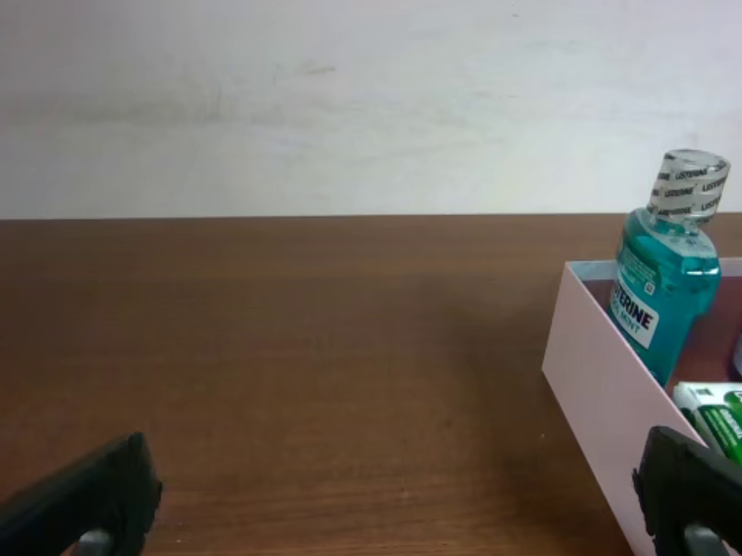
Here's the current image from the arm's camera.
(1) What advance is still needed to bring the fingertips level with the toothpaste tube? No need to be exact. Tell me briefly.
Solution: 17 centimetres ahead.
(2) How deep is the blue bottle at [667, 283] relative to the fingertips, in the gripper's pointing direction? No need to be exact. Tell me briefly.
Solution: The blue bottle at [667, 283]: 16 centimetres.
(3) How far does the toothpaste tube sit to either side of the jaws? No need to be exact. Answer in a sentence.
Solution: It comes to 20 centimetres right.
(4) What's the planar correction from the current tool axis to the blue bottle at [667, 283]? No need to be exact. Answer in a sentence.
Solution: Move 14 centimetres right and 4 centimetres down.
